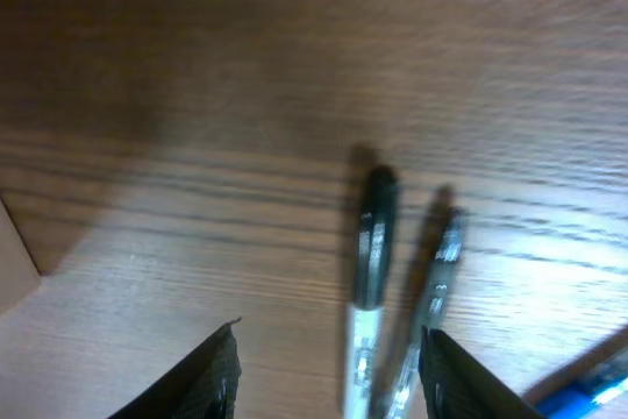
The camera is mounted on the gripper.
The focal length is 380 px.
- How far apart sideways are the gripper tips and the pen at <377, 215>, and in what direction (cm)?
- right: 1.5cm
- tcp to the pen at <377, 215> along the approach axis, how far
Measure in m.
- about 0.037m
